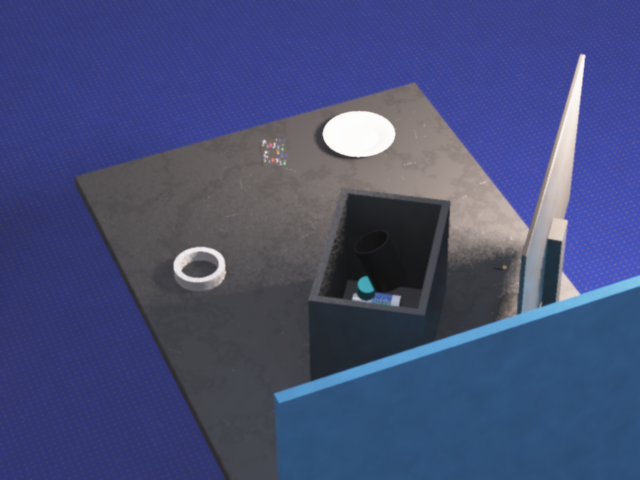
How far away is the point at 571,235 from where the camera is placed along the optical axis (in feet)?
14.97

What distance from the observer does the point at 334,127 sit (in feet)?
12.25

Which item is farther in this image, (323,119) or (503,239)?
(323,119)

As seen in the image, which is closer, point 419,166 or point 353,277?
point 353,277

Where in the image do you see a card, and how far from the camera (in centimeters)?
(274, 152), 369.1 centimeters

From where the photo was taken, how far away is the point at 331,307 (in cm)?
305.1

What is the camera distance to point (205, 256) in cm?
344.5

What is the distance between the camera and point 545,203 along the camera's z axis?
2.93m

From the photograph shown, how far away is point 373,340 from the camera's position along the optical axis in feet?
10.12

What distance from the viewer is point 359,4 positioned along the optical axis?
533.3 cm

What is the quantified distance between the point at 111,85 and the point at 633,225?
4.986 feet

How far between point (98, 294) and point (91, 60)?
97.5cm

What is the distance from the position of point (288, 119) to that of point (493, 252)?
580 mm

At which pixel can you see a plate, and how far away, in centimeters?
(358,133), 372.8 centimeters

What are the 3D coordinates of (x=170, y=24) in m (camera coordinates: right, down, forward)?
(-0.439, -0.633, 5.270)

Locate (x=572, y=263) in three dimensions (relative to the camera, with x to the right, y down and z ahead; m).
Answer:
(0.632, 0.059, 4.485)

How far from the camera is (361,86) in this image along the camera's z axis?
5.04 m

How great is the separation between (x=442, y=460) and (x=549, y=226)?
0.52 metres

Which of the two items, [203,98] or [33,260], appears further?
[203,98]
